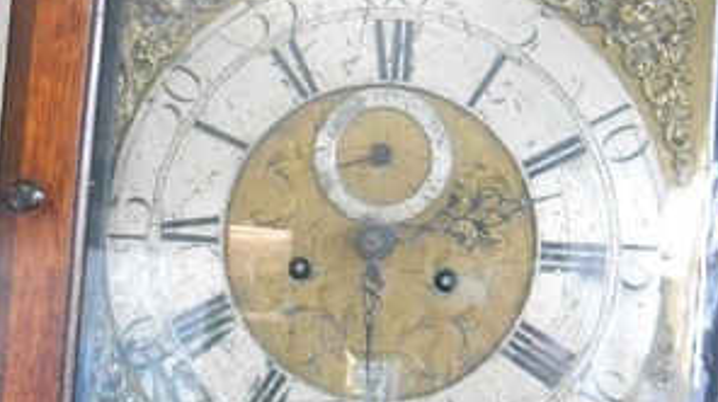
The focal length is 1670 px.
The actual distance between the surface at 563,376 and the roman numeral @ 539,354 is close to 16 mm.
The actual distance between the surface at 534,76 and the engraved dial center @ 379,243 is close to 115 mm.
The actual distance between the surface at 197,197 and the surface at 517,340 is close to 178 mm.
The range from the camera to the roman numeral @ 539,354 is 827 mm.
